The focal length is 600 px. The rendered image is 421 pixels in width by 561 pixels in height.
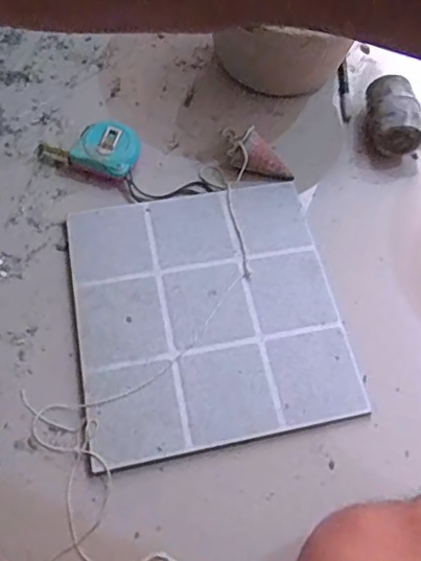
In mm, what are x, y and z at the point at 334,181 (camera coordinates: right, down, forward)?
(141, -114, 675)

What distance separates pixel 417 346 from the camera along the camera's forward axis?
60.6 centimetres

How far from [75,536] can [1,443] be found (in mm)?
99

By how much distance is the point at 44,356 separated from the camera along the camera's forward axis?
575mm

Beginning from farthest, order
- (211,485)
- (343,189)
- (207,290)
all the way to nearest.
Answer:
1. (343,189)
2. (207,290)
3. (211,485)

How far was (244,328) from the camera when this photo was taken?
0.592 meters

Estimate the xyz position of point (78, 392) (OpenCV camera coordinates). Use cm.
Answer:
(-11.8, 9.5, 56.3)

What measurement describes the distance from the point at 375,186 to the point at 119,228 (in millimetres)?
296

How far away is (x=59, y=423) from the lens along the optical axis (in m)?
0.554

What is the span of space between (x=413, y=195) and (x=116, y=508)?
17.58 inches

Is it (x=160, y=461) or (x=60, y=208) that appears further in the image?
(x=60, y=208)

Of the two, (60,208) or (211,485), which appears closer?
(211,485)

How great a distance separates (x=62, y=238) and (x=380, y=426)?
35.6 cm

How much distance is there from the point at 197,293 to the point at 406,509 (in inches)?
10.00

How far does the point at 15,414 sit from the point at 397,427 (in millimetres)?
340

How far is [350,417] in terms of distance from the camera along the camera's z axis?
57.3cm

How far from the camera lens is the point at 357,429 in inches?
22.48

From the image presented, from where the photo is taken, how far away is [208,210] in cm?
64.2

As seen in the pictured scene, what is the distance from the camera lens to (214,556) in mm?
527

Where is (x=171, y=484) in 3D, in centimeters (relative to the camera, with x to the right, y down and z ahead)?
(-3.3, 16.5, 54.3)

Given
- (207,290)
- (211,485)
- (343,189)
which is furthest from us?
(343,189)

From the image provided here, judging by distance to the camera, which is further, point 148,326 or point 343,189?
point 343,189

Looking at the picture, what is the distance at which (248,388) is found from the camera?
0.571m
